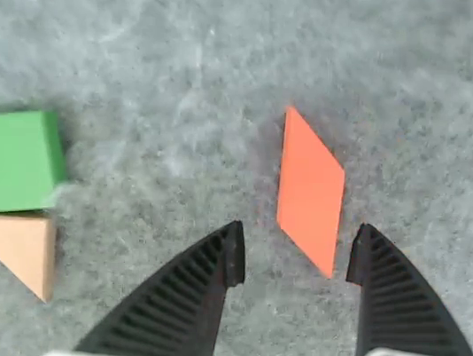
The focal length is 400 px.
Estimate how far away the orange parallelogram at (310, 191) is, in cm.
17.0
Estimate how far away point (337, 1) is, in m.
0.157
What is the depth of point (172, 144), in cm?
16.1
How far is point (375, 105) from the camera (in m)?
0.171
